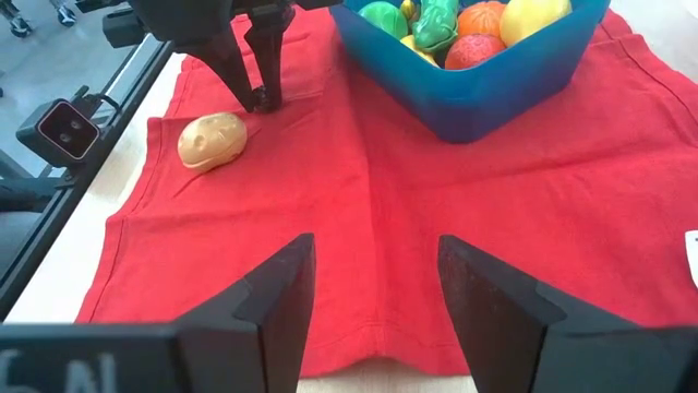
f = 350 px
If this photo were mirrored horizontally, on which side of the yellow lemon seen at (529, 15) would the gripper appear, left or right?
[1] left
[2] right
2
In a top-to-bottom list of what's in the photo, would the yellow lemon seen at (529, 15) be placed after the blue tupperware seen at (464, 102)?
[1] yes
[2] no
2
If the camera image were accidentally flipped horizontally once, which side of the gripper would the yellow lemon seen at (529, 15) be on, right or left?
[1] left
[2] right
1
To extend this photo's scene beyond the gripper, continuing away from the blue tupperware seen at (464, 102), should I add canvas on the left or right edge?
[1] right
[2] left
2
